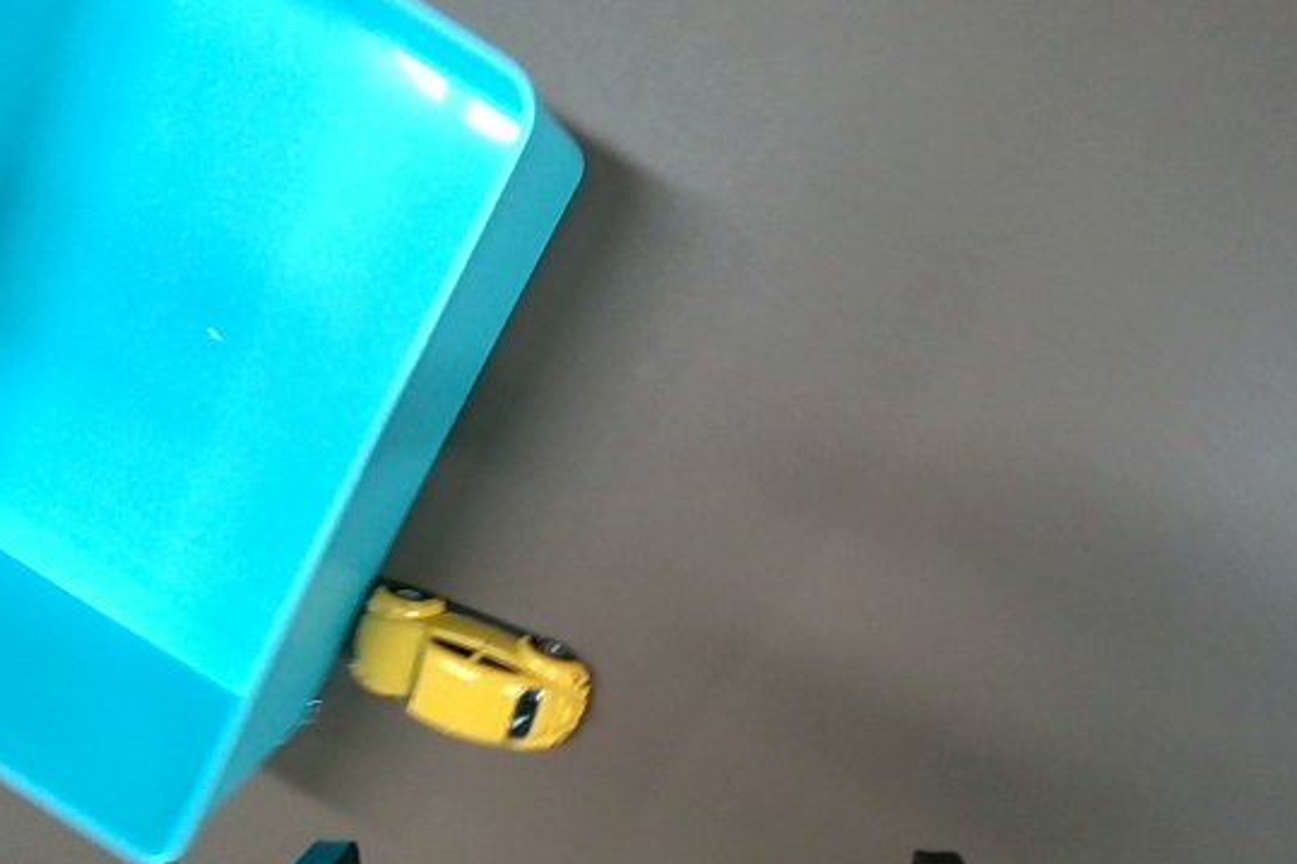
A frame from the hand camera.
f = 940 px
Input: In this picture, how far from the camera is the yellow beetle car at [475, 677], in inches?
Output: The distance between the lens and the yellow beetle car at [475, 677] is 15.6 inches.
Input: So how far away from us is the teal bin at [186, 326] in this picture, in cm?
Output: The depth of the teal bin at [186, 326] is 40.7 centimetres.
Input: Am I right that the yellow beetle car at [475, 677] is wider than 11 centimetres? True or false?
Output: False.
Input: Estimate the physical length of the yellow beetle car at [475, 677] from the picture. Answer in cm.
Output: In real life, the yellow beetle car at [475, 677] is about 10.7 centimetres long.
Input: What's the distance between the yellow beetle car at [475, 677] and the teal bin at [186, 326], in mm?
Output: In the real scene, the yellow beetle car at [475, 677] and the teal bin at [186, 326] are separated by 201 millimetres, point to point.
